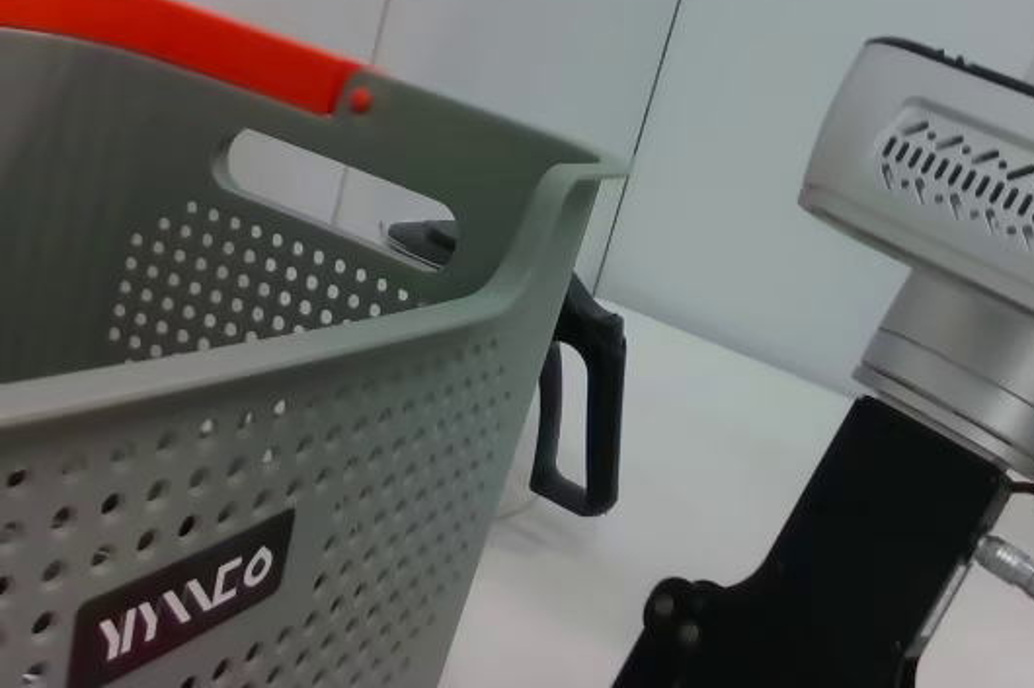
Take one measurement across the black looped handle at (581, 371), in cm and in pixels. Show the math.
Physical size ≈ 9.8 cm
Edge pixels: (573, 511), (586, 291)
Size in pixels = √((586 - 573)² + (511 - 291)²) = 220 px
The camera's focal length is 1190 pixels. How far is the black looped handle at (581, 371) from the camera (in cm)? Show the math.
Distance from the camera = focal length × physical size / size in pixels = 1190 × 9.8 / 220 = 53.0 cm
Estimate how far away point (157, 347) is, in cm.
46.8
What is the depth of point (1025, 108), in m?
0.288
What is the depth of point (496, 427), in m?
0.356
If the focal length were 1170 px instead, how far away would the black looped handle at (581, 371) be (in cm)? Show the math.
Distance from the camera = focal length × physical size / size in pixels = 1170 × 9.8 / 220 = 52.1 cm
